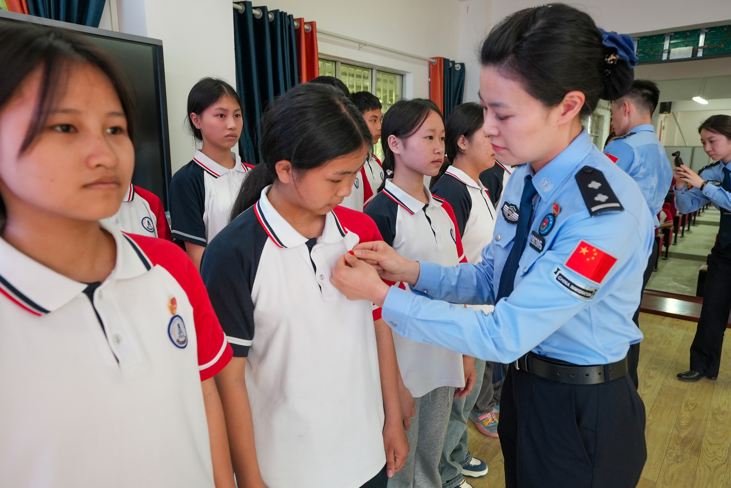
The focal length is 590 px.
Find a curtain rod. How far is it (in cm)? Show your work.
Position in the image: (376, 46)
Edges: (317, 30), (436, 62)
Apparent span = sqrt((436 - 317)^2 + (62 - 30)^2) = 123 px
Real span ≈ 77.7 cm
Depth = focal length * real span / apparent span = 590 * 77.7 / 123 = 372.7 cm
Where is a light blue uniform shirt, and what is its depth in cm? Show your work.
Position in the image: (538, 277)
Edges: (409, 338), (647, 213)
Apparent span = sqrt((647 - 409)^2 + (338 - 213)^2) = 269 px
Real span ≈ 43.3 cm
Depth = focal length * real span / apparent span = 590 * 43.3 / 269 = 95.0 cm
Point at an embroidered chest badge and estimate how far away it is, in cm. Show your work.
Position in the image: (176, 326)
Edges: (171, 298), (181, 348)
Apparent span = sqrt((181 - 171)^2 + (348 - 298)^2) = 51 px
Real span ≈ 6.4 cm
Depth = focal length * real span / apparent span = 590 * 6.4 / 51 = 74.0 cm
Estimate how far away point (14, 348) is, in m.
0.595
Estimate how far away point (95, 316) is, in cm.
64.4
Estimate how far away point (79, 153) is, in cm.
60.5
